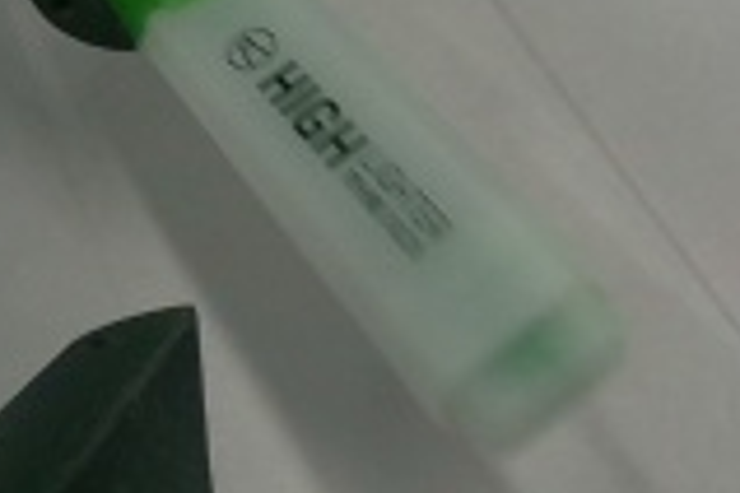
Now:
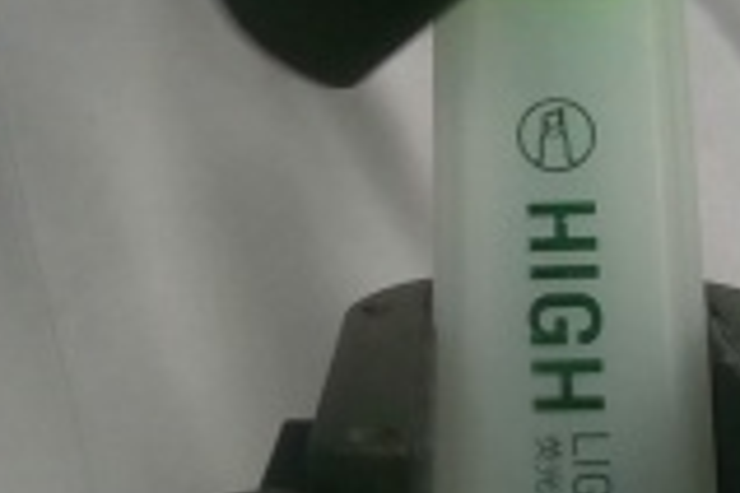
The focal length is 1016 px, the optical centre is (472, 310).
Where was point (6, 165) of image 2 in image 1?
[19, 69]
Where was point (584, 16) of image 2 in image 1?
moved
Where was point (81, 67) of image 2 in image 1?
out of view
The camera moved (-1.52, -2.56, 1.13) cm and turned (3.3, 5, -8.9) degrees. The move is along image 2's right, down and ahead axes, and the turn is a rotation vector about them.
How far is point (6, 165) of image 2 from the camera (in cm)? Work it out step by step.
Match in image 1: (19, 69)
Lens distortion: small
With the camera's turn undone = (19, 69) rotated by (-3.3, -5, 8.9) degrees = (-44, 45)
Disparity in y = 45 - 165 = -120 px
Pixels from centre = 45 - 310 = -265 px
Depth = (focal length * move down - pixels from centre * move ahead) / disparity = (1016 * (-2.56) - (-265) * 1.13) / (-120) = (-2600.96 - (-299.45)) / (-120) = -2301.51 / (-120) = 19.2 cm
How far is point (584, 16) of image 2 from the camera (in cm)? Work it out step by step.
Match in image 1: it moved, so can't triangulate
Depth ~ 7.8 cm
